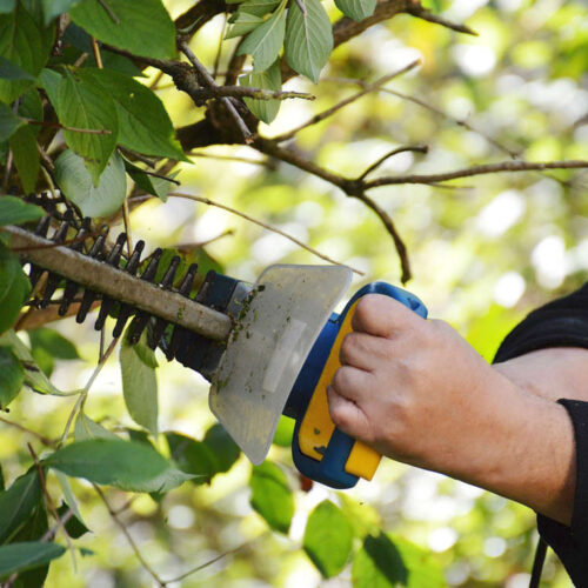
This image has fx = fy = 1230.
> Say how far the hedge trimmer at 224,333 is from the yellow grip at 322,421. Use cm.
about 8.7 centimetres
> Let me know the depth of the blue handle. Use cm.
about 82.7 centimetres
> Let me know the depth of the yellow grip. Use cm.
about 81.2 centimetres
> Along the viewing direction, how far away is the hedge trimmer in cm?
about 81.0 centimetres
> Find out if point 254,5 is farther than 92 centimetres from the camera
no
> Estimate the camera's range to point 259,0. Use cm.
about 73.5 centimetres
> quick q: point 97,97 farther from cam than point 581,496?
no
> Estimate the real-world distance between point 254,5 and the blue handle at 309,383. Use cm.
about 25.2 centimetres
